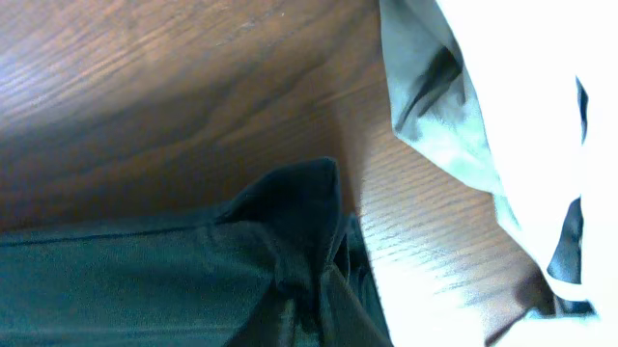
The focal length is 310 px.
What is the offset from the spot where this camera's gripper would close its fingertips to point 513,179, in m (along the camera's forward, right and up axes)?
(0.060, 0.103, 0.031)

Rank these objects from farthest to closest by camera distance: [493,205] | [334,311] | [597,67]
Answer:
1. [493,205]
2. [597,67]
3. [334,311]

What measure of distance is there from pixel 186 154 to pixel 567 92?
0.731ft

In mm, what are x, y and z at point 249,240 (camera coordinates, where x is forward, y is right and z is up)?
(218, -39, -48)

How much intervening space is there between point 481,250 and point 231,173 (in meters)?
0.173

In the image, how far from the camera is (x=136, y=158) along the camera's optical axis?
236 millimetres

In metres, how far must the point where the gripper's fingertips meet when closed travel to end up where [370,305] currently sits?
0.143

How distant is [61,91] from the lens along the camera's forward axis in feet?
0.778

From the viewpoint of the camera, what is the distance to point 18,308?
0.862 ft

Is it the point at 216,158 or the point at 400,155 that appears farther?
the point at 216,158

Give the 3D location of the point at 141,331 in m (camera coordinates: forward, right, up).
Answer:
(0.248, -0.132, -0.127)

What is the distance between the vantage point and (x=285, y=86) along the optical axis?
20.3 cm

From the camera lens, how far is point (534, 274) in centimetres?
19.4

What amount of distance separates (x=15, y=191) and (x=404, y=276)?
1.063 feet

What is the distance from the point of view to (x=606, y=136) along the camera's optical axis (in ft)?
0.465

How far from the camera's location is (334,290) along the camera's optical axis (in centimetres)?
7.3

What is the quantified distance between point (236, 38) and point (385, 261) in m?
0.179

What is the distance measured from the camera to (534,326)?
0.197 metres

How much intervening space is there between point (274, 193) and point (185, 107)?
0.285 feet

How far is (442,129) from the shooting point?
0.160m

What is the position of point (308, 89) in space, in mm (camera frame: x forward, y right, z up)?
(201, 2, 53)

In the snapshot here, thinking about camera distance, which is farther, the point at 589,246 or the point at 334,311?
the point at 589,246

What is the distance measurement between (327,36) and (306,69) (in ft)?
0.078

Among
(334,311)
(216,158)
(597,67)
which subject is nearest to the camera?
(334,311)

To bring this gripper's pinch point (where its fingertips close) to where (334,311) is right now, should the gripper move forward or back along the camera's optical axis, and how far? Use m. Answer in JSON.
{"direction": "back", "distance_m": 0.031}

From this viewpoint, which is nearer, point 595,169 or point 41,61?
point 595,169

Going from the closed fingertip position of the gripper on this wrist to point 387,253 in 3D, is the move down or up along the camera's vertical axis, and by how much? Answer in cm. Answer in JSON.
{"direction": "down", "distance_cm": 2.0}
